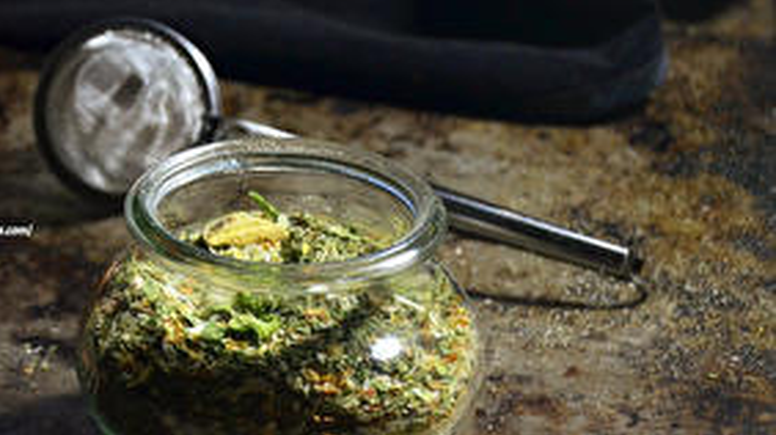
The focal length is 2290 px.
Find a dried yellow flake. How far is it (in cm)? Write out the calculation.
Pixel: (243, 229)
Edges: (205, 232), (287, 229)
Span in the image = sqrt((287 - 205)**2 + (232 - 229)**2) = 82 px
Real span ~ 1.7 cm
Distance = focal length * real span / span in the image = 2290 * 1.7 / 82 = 47.5 cm
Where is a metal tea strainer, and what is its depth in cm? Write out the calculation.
Pixel: (180, 108)
Edges: (42, 81), (637, 262)
Span in the image = sqrt((637 - 42)**2 + (262 - 81)**2) = 622 px
Real span ~ 15.8 cm
Distance = focal length * real span / span in the image = 2290 * 15.8 / 622 = 58.2 cm
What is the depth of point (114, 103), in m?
0.582
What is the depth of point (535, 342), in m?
0.531
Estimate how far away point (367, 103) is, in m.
0.651
